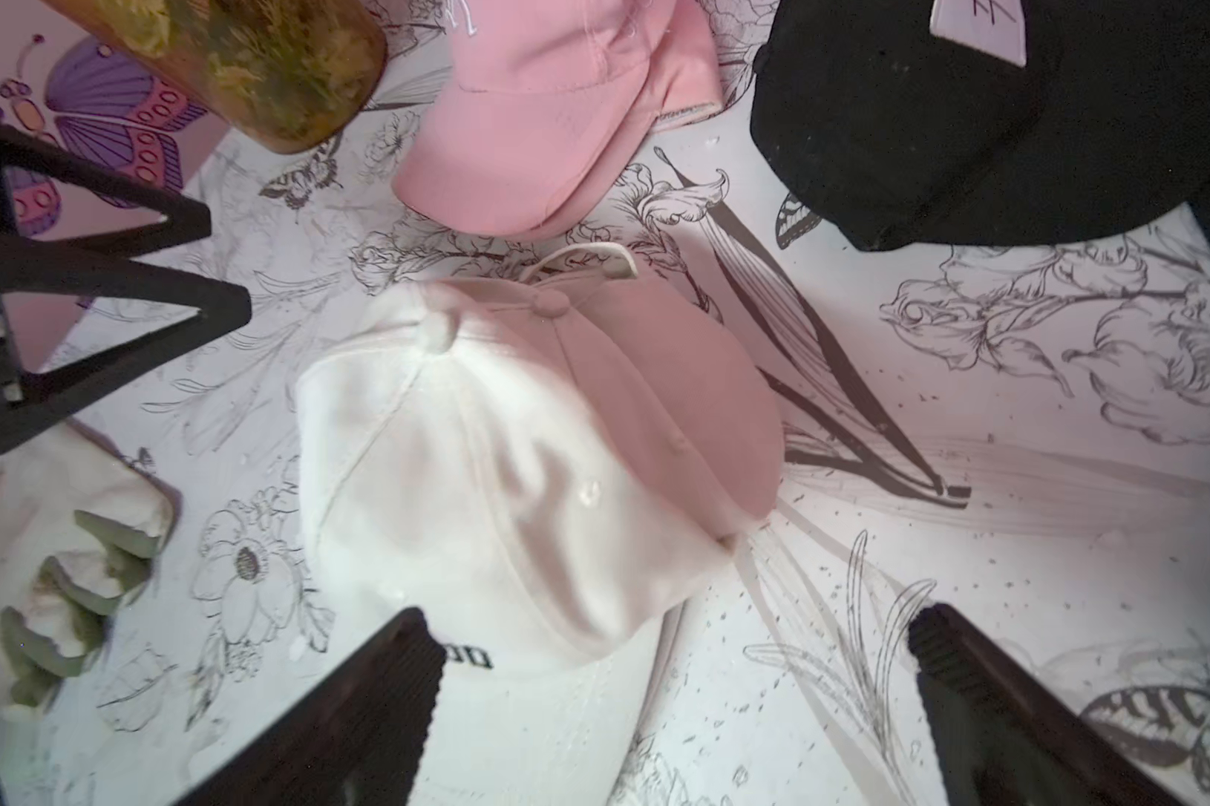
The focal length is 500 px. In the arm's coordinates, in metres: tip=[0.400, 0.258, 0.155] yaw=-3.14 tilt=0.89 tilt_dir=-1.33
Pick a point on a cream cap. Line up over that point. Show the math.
Cream cap: at (511, 455)
Spot straight below the gripper: (762, 603)
Gap right in the image ≈ -0.058 m
Gap up in the image ≈ 0.041 m
Image right, in the arm's axes = (cos(yaw), sin(yaw)) = (cos(-3.14), sin(-3.14)) = (-1.000, -0.002)
Image up, in the arm's axes = (-sin(yaw), cos(yaw)) = (0.002, -1.000)
Move = gap right × image right + gap up × image up = -0.058 × (-1.000, -0.002) + 0.041 × (0.002, -1.000) = (0.058, -0.041) m
New position = tip + move = (0.400, 0.258) + (0.058, -0.041) = (0.458, 0.217) m
Length of the move = √(0.058² + (-0.041)²) = 0.071 m
Lined up before moving (within 0.02 m)? 0.071 ≥ 0.02, so no
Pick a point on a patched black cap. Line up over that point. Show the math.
Patched black cap: at (934, 125)
Spot straight below the gripper: (762, 603)
Gap right in the image ≈ 0.090 m
Gap up in the image ≈ 0.178 m
Image right, in the arm's axes = (cos(yaw), sin(yaw)) = (cos(-3.14), sin(-3.14)) = (-1.000, -0.002)
Image up, in the arm's axes = (-sin(yaw), cos(yaw)) = (0.002, -1.000)
Move = gap right × image right + gap up × image up = 0.090 × (-1.000, -0.002) + 0.178 × (0.002, -1.000) = (-0.090, -0.178) m
New position = tip + move = (0.400, 0.258) + (-0.090, -0.178) = (0.310, 0.080) m
Length of the move = √((-0.090)² + (-0.178)²) = 0.199 m
Lined up before moving (within 0.02 m)? 0.199 ≥ 0.02, so no
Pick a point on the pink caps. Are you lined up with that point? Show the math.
Pink caps: at (541, 91)
Spot straight below the gripper: (762, 603)
Gap right in the image ≈ -0.104 m
Gap up in the image ≈ 0.248 m
Image right, in the arm's axes = (cos(yaw), sin(yaw)) = (cos(-3.14), sin(-3.14)) = (-1.000, -0.002)
Image up, in the arm's axes = (-sin(yaw), cos(yaw)) = (0.002, -1.000)
Move = gap right × image right + gap up × image up = -0.104 × (-1.000, -0.002) + 0.248 × (0.002, -1.000) = (0.104, -0.248) m
New position = tip + move = (0.400, 0.258) + (0.104, -0.248) = (0.504, 0.010) m
Length of the move = √(0.104² + (-0.248)²) = 0.269 m
Lined up (within 0.02 m)? 0.269 ≥ 0.02, so no
